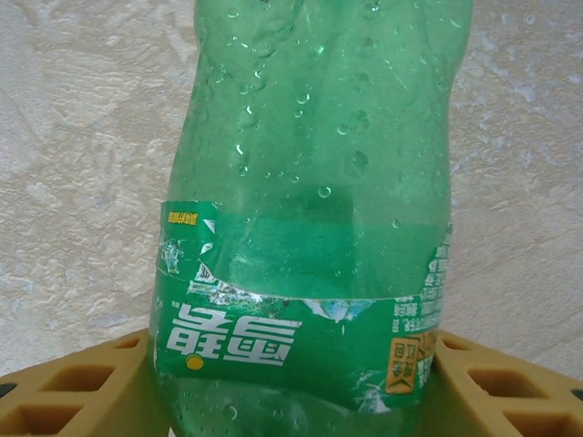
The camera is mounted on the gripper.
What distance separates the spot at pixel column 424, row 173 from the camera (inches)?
Approximately 2.7 in.
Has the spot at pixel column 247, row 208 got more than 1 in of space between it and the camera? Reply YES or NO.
YES
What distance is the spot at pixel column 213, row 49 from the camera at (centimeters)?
Close to 7.4 cm.
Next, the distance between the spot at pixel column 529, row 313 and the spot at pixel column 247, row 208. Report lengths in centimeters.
Close to 9.7 cm.
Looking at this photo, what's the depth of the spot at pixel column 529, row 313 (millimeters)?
I'd estimate 109 mm.
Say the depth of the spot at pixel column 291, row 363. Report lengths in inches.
The depth is 2.5 in.
